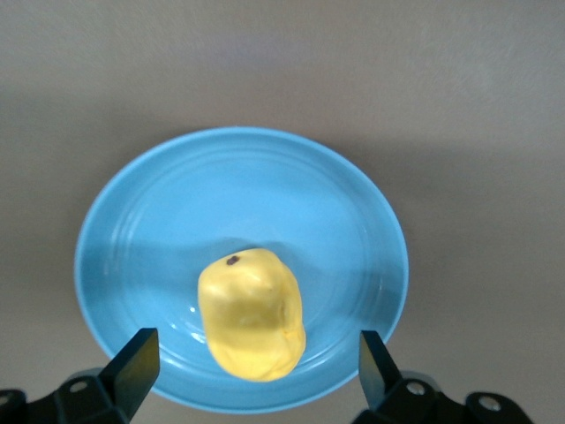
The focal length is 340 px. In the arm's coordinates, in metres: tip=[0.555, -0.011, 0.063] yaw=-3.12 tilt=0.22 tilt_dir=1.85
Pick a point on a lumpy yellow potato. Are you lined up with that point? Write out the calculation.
Lumpy yellow potato: at (250, 302)
Spot straight below the gripper: (261, 312)
Error right in the picture ≈ -0.007 m
Error up in the picture ≈ 0.005 m
Picture right, in the arm's axes = (cos(yaw), sin(yaw)) = (cos(-3.12), sin(-3.12)) = (-1.000, -0.022)
Picture up, in the arm's axes = (-sin(yaw), cos(yaw)) = (0.022, -1.000)
Move = error right * picture right + error up * picture up = -0.007 * (-1.000, -0.022) + 0.005 * (0.022, -1.000) = (0.007, -0.005) m
New position = tip + move = (0.555, -0.011) + (0.007, -0.005) = (0.562, -0.016) m
Length of the move = sqrt(0.007^2 + (-0.005)^2) = 0.009 m
Lined up (within 0.02 m)? 0.009 < 0.02, so yes
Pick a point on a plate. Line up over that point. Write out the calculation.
Plate: at (210, 194)
Spot straight below the gripper: (261, 312)
Error right in the picture ≈ -0.028 m
Error up in the picture ≈ 0.056 m
Picture right, in the arm's axes = (cos(yaw), sin(yaw)) = (cos(-3.12), sin(-3.12)) = (-1.000, -0.022)
Picture up, in the arm's axes = (-sin(yaw), cos(yaw)) = (0.022, -1.000)
Move = error right * picture right + error up * picture up = -0.028 * (-1.000, -0.022) + 0.056 * (0.022, -1.000) = (0.029, -0.055) m
New position = tip + move = (0.555, -0.011) + (0.029, -0.055) = (0.584, -0.066) m
Length of the move = sqrt(0.029^2 + (-0.055)^2) = 0.062 m
Lined up before the move (within 0.02 m)? 0.062 >= 0.02, so no
